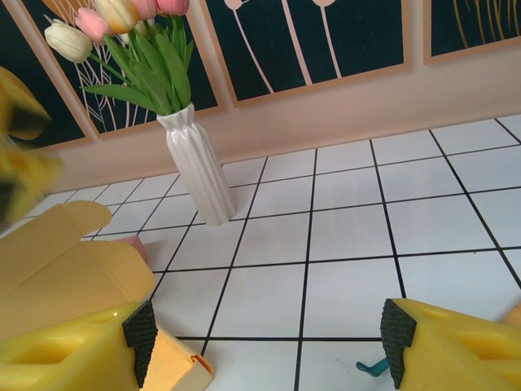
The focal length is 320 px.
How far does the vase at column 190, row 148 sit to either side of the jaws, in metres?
It comes to 0.096 m to the left.
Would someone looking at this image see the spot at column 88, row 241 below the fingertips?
No.
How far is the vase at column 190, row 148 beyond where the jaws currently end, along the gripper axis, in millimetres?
I'd say 347 mm.
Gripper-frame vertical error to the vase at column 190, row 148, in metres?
The gripper should go 0.060 m down.
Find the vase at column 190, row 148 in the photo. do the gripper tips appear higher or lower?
The gripper tips are lower in the photo.
